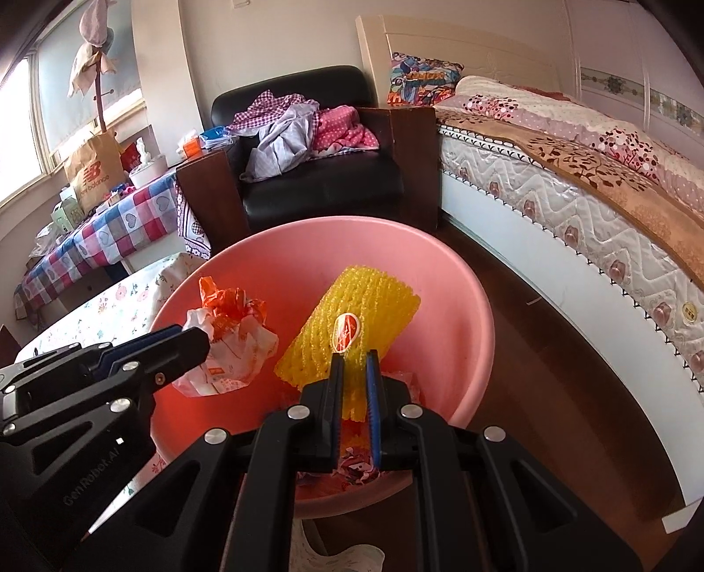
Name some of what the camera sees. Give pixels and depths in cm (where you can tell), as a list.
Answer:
- checked-cloth table (101, 229)
- yellow foam fruit net (352, 308)
- pink bin (467, 317): 14.7 cm

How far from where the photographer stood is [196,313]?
0.128 meters

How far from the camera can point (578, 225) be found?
46.1cm

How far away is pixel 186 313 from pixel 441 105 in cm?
130.2

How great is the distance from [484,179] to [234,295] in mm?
859

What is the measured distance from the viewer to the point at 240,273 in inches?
8.92

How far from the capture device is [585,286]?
0.492 m

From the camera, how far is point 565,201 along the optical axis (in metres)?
0.477

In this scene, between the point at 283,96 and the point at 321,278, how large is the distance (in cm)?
121.4

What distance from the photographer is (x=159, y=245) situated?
2.704ft

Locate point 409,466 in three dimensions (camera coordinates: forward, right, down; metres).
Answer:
(0.065, 0.016, 0.051)

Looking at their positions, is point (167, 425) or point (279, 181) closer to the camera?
point (167, 425)

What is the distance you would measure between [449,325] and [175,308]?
0.203 metres

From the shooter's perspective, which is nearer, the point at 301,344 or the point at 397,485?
the point at 397,485

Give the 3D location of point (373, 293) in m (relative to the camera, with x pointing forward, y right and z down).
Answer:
(0.135, 0.010, 0.002)

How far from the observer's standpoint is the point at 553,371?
0.581 metres

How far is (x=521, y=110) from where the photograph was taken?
0.678m

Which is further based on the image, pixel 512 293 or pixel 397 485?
pixel 512 293
